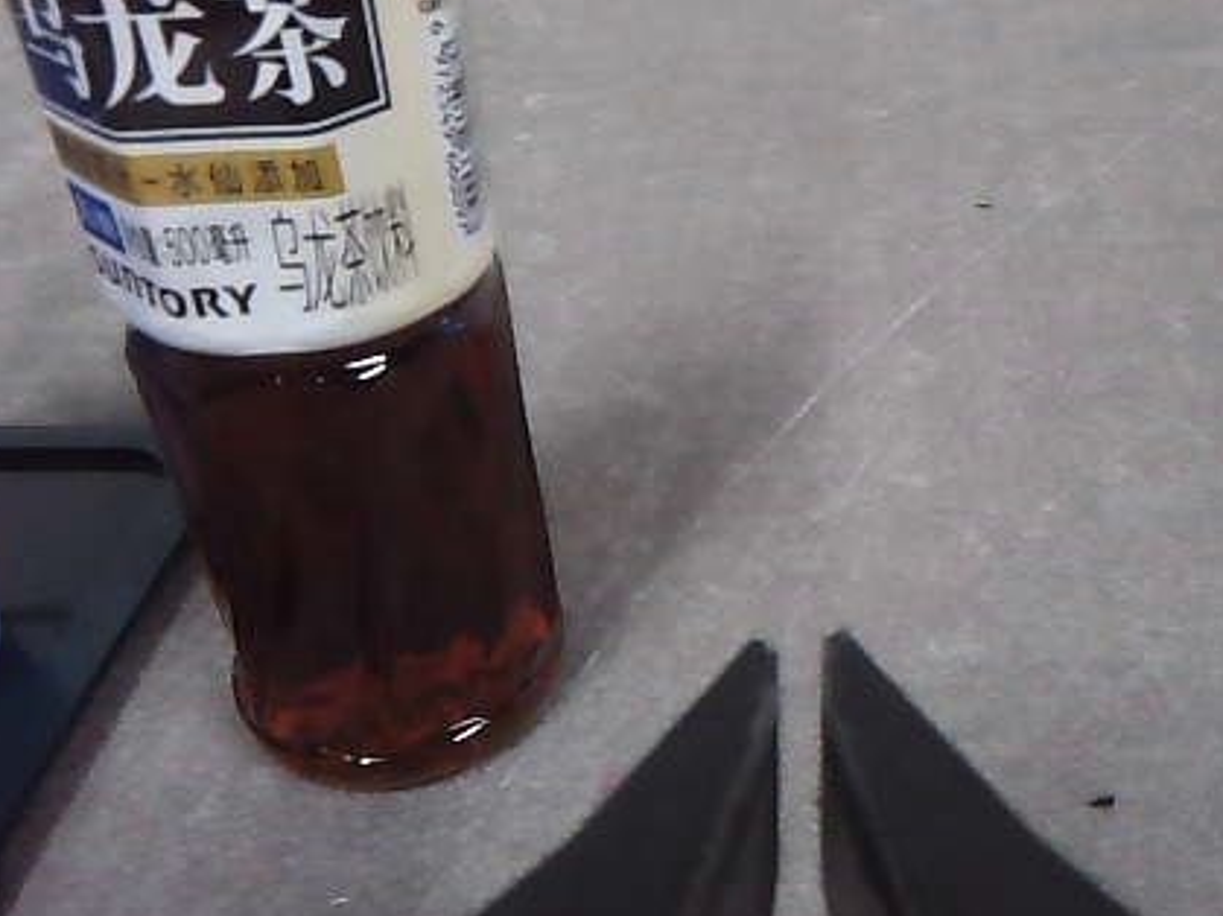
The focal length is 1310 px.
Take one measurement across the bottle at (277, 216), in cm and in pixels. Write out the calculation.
Real size ≈ 5.6 cm
Opposite edges: (98, 274), (470, 154)
Apparent size = √((470 - 98)² + (274 - 154)²) = 391 px
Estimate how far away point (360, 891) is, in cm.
23.2
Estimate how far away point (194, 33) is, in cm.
16.7
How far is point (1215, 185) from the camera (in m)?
0.459
